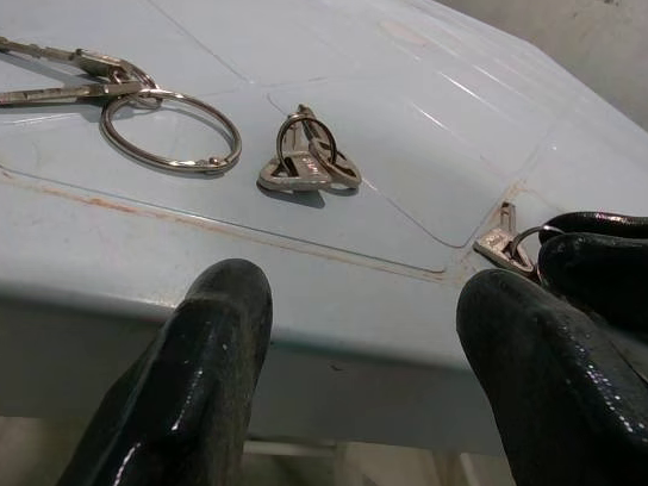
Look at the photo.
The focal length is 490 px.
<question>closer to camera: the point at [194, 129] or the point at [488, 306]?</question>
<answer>the point at [488, 306]</answer>
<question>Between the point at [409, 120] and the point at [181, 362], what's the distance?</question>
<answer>215 mm</answer>
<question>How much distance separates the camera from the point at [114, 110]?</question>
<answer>150 mm</answer>
